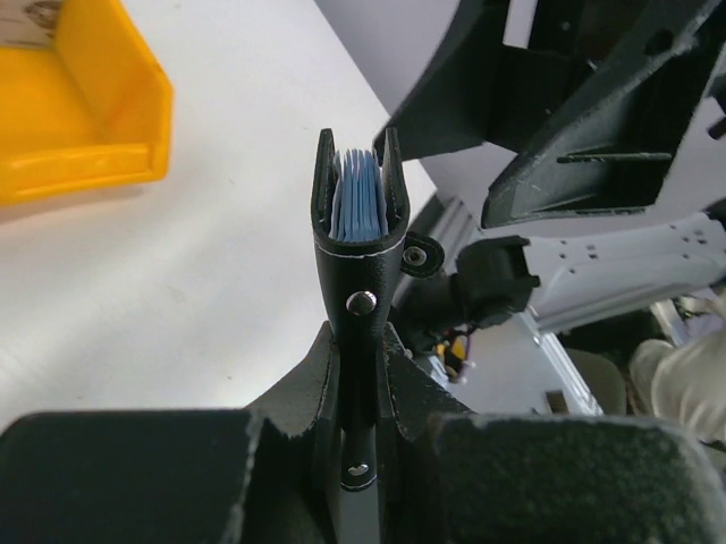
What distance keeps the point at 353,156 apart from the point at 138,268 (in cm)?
24.4

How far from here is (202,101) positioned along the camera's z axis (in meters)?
0.426

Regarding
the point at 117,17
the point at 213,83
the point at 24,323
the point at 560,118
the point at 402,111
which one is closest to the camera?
the point at 560,118

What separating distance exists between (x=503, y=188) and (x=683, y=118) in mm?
75

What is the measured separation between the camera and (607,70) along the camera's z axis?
15.6 cm

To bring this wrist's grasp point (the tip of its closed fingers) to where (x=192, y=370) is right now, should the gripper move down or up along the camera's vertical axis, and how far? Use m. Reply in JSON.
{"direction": "down", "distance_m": 0.049}

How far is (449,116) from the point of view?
0.738 ft

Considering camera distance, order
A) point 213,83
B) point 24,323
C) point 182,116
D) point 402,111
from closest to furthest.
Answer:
point 402,111
point 24,323
point 182,116
point 213,83

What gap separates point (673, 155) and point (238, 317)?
1.018ft

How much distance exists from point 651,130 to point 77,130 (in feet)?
1.172

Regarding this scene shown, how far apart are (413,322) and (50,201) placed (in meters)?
0.367

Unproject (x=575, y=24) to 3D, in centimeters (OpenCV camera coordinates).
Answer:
(9.8, -11.8, 20.4)

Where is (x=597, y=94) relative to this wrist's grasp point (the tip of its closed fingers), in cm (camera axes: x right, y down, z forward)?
(8.4, -8.2, 0.6)

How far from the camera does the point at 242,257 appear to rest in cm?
39.4

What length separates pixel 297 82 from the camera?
1.823 ft

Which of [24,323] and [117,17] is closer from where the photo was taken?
[24,323]

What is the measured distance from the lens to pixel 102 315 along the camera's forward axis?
0.291 m

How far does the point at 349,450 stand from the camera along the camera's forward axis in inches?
4.90

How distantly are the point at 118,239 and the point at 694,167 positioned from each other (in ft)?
2.381

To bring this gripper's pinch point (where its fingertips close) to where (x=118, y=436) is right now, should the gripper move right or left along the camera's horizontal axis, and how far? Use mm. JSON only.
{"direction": "left", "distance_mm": 16}

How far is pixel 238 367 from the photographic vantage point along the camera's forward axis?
13.90 inches

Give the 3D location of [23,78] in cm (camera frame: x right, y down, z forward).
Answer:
(-23.6, -13.9, 30.5)

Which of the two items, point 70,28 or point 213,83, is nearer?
point 70,28

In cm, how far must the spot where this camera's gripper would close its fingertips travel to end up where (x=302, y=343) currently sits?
27.0

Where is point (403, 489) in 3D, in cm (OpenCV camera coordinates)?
(0.5, 2.6, 5.5)

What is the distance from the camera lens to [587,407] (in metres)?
0.896

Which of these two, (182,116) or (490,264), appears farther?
(490,264)
